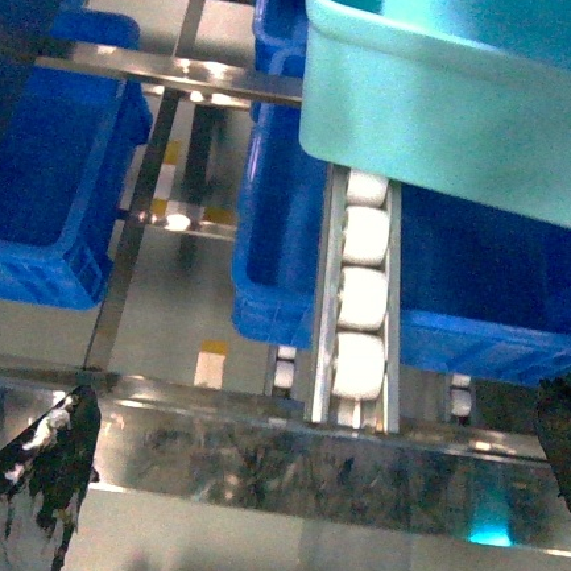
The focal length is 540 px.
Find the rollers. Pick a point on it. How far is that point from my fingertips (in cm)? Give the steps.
Where the fingertips would meet: pixel (322, 402), depth ≈ 10.0 cm
Rollers: pixel (364, 297), depth ≈ 26.5 cm
Forward = object depth - fingertip depth = 26.5 - 10.0 = 16.5 cm
Right of the fingertips ≈ 3.5 cm
Down from the fingertips ≈ -1.5 cm
Straight-line distance = √(forward² + right² + down²) = √(16.5² + 3.5² + (-1.5)²) = 16.9 cm
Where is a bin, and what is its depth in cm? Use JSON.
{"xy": [489, 100], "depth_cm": 21.6}
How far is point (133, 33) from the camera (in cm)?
62.2
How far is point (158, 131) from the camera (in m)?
0.727
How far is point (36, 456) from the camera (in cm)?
7.7
